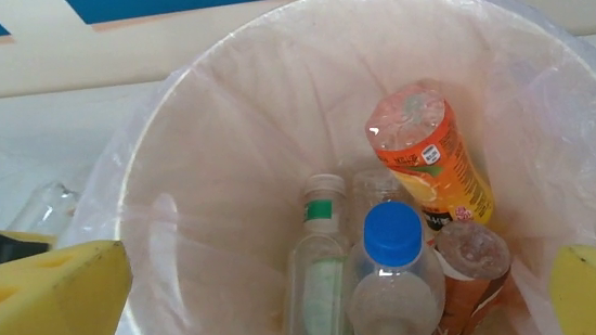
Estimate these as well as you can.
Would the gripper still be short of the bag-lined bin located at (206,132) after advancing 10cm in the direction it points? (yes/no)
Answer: Yes.
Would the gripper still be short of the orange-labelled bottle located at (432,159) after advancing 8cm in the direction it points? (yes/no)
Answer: Yes.
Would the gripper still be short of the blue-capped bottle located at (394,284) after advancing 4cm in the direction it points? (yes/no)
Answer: Yes.
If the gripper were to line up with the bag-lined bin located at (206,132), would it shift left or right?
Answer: Left.
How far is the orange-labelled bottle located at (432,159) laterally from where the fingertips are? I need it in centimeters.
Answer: Right: 7cm.
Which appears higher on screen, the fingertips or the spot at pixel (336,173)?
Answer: The spot at pixel (336,173).
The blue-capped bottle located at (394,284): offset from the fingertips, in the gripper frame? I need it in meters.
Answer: Right: 0.03m, down: 0.12m and forward: 0.09m.
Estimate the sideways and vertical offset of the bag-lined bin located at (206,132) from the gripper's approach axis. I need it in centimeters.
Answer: Left: 9cm and down: 8cm.
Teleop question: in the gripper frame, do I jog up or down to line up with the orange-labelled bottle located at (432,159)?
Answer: Down.
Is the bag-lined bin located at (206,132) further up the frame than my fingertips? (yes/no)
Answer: Yes.
